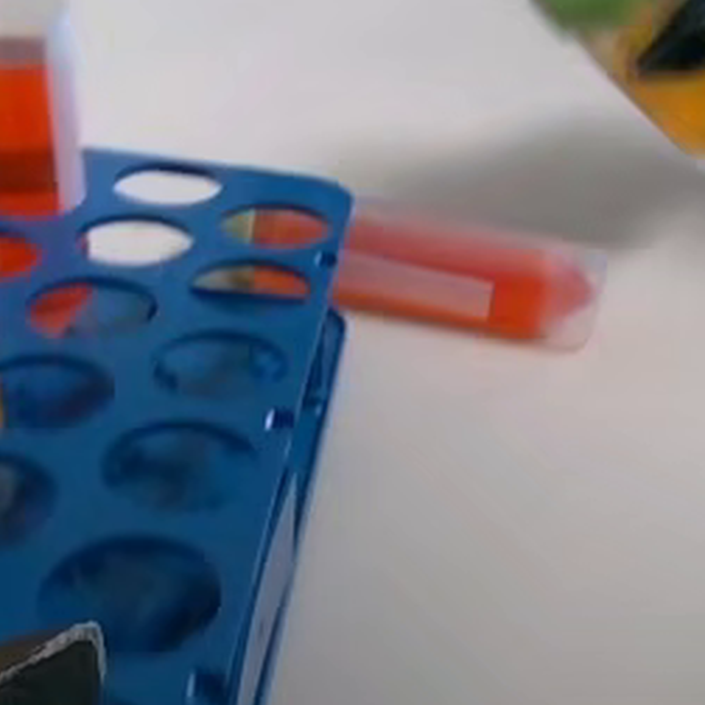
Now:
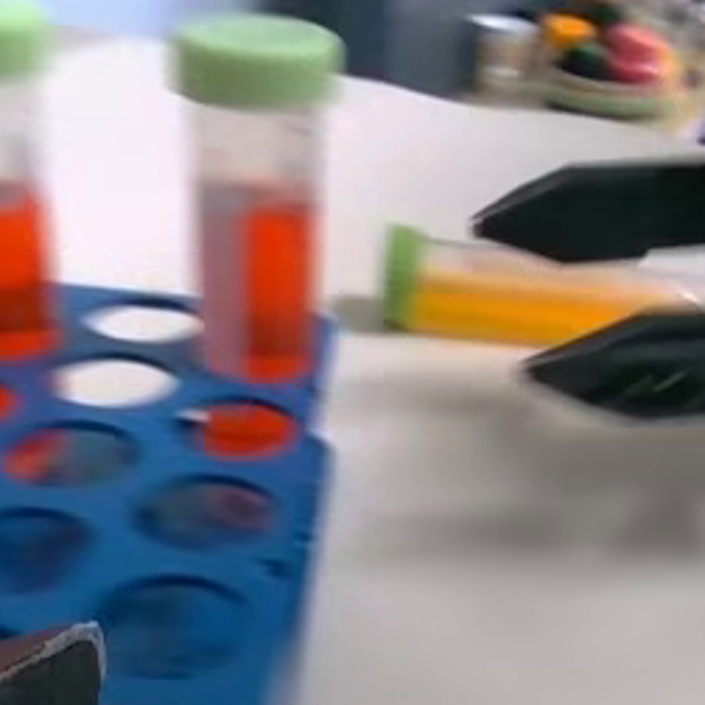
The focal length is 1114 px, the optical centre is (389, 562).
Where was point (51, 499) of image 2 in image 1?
[74, 348]
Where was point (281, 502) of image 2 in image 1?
[291, 360]
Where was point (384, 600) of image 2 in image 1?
[394, 464]
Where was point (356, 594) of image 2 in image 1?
[367, 458]
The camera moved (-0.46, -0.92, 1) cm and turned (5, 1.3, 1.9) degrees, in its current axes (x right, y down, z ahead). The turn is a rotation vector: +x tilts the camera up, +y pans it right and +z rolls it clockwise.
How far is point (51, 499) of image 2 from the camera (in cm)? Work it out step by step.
In image 1: (74, 348)
Lens distortion: small
Without the rotation = (74, 348) rotated by (-5, -1.3, -1.9) degrees = (45, 457)
Shift in y = 457 − 499 = -42 px
Pixels from centre = 457 − 562 = -105 px
Depth = (focal length × move down − pixels from centre × move ahead) ÷ shift = (1114 × (-0.92) − (-105) × 1) ÷ (-42) = (-1024.88 − (-105)) ÷ (-42) = -919.88 ÷ (-42) = 21.9 cm
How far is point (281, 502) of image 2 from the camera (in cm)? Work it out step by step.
In image 1: (291, 360)
Lens distortion: small
Without the rotation = (291, 360) rotated by (-5, -1.3, -1.9) degrees = (262, 462)
Shift in y = 462 − 502 = -40 px
Pixels from centre = 462 − 562 = -100 px
Depth = (focal length × move down − pixels from centre × move ahead) ÷ shift = (1114 × (-0.92) − (-100) × 1) ÷ (-40) = (-1024.88 − (-100)) ÷ (-40) = -924.88 ÷ (-40) = 23.1 cm
